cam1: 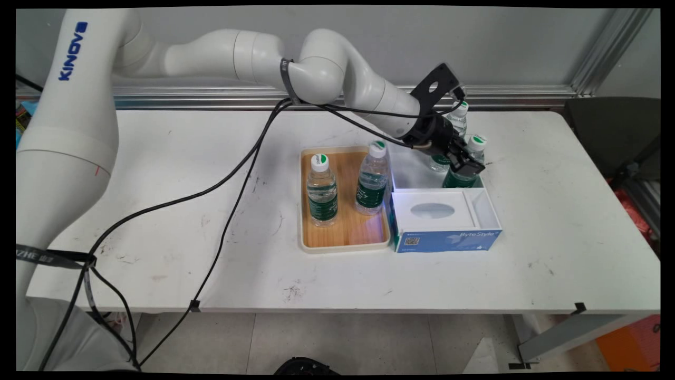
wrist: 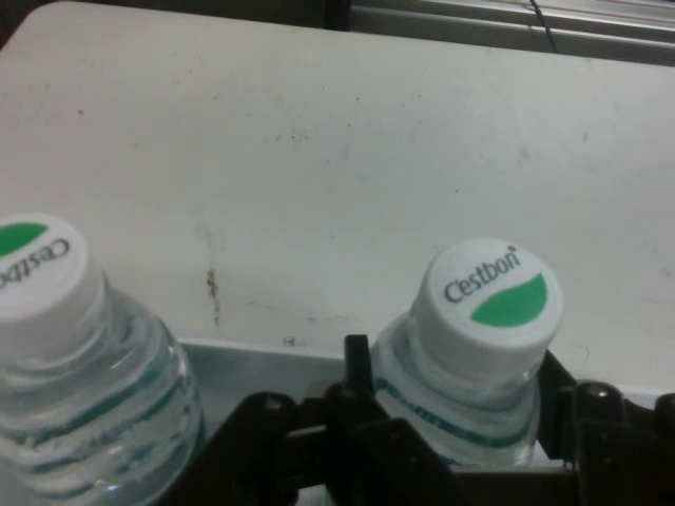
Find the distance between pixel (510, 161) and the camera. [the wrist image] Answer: Roughly 0.449 m
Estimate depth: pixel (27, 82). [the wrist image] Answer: Roughly 0.482 m
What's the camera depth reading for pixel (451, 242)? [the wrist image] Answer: Roughly 0.402 m
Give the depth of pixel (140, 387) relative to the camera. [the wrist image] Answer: Roughly 0.179 m
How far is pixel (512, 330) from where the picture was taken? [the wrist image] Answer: Roughly 0.142 m
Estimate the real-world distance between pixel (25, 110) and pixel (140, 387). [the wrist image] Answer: Roughly 0.359 m
